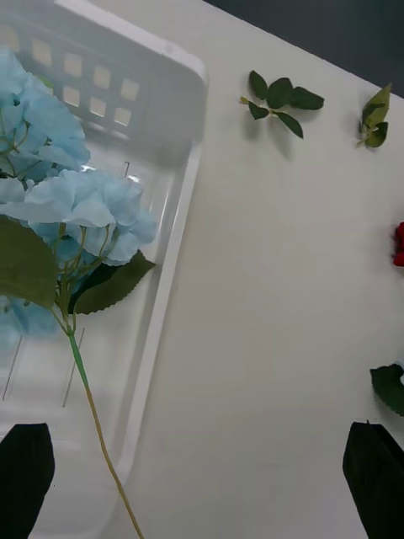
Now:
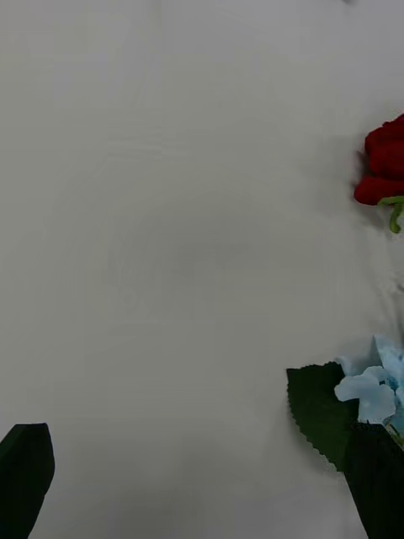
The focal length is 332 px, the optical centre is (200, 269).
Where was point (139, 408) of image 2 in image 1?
[297, 395]
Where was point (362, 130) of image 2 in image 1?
[392, 222]
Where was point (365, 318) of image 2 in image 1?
out of view
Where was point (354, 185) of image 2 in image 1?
[393, 256]
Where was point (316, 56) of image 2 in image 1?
[362, 184]
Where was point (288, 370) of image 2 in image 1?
[371, 370]
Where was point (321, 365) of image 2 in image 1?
[388, 366]
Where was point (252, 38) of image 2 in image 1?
[329, 180]
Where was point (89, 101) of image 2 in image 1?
[259, 227]
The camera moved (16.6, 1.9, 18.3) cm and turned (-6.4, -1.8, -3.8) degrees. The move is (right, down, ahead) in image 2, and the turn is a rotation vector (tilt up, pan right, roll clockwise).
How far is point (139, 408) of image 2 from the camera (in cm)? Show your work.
Match in image 1: (297, 395)
Lens distortion: small
Corrected for the turn = (297, 395) rotated by (6.4, 1.8, 3.8) degrees = (298, 361)
Parallax in x = 298 − 139 = 159 px
Pixels from centre = 298 − 200 = 98 px
Depth = (focal length × move right − pixels from centre × move ahead) / parallax = (332 × 16.6 − 98 × 18.3) / 159 = (5511.2 − 1793.4) / 159 = 3717.8 / 159 = 23.4 cm
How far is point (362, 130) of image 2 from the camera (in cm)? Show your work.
Match in image 1: (392, 222)
Lens distortion: small
Corrected for the turn = (392, 222) rotated by (6.4, 1.8, 3.8) degrees = (414, 196)
Parallax in y = 196 − 130 = 66 px
Pixels from centre = 196 − 269 = -73 px
Depth = (focal length × move down − pixels from centre × move ahead) / parallax = (332 × 1.9 − (-73) × 18.3) / 66 = (630.8 − (-1335.9)) / 66 = 1966.7 / 66 = 29.8 cm
